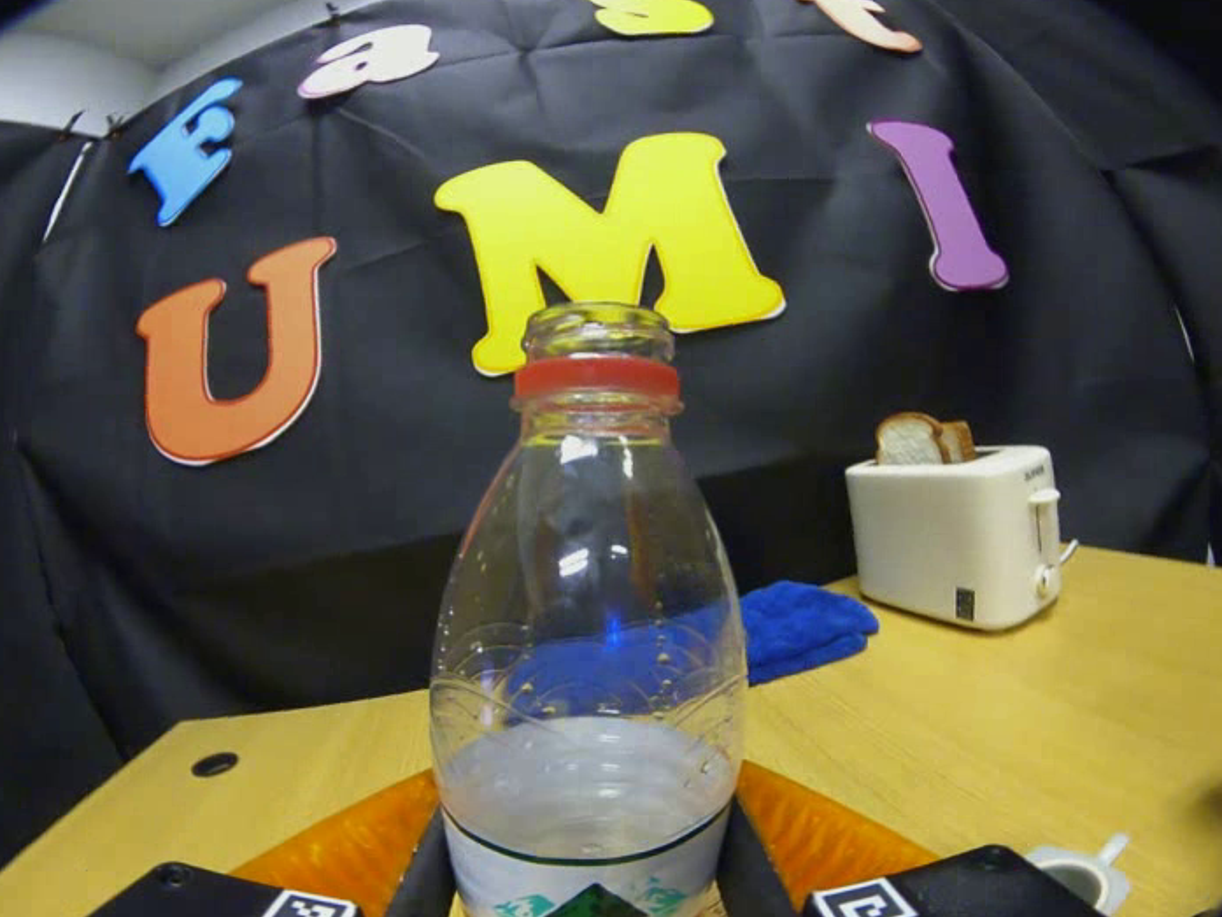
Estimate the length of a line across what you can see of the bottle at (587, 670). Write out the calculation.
Actual size ≈ 5.4 cm
Edge pixels: (434, 659), (745, 682)
Size in pixels = √((745 - 434)² + (682 - 659)²) = 312 px
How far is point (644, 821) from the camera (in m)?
0.08
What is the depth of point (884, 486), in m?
0.46
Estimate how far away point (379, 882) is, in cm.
7.8
